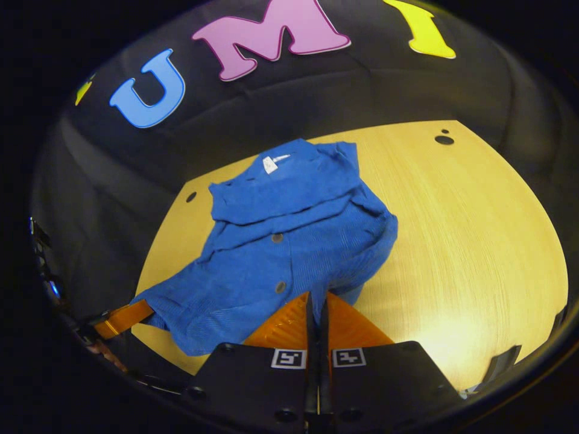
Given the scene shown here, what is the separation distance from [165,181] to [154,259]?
41.6cm

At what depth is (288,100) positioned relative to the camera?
17.76 inches

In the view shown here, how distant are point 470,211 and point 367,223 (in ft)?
0.68

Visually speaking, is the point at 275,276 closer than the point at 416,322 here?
No

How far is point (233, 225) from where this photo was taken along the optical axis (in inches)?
16.05

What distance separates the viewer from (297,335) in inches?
3.34

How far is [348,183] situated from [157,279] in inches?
23.58

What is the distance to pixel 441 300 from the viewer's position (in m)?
0.18

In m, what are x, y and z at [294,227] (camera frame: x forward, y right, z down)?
(0.341, 0.009, 0.021)

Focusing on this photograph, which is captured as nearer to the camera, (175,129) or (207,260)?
(207,260)

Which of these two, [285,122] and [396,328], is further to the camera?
[285,122]

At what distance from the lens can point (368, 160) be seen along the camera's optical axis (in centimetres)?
41.9

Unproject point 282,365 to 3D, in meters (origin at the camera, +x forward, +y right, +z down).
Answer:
(0.055, -0.005, 0.067)

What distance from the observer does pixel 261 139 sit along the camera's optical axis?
58.1cm

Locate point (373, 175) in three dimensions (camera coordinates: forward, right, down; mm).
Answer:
(384, 181, -106)

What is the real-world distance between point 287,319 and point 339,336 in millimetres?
35

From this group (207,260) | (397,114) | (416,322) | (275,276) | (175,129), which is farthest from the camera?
(175,129)

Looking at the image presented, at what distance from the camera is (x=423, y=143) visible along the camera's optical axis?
15.23 inches

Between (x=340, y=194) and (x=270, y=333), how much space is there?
0.29 metres

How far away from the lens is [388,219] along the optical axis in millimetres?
281

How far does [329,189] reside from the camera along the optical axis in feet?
1.16

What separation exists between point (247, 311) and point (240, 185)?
14.65 inches

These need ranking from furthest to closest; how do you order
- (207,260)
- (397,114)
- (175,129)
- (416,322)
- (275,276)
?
(175,129) > (397,114) > (207,260) > (275,276) > (416,322)
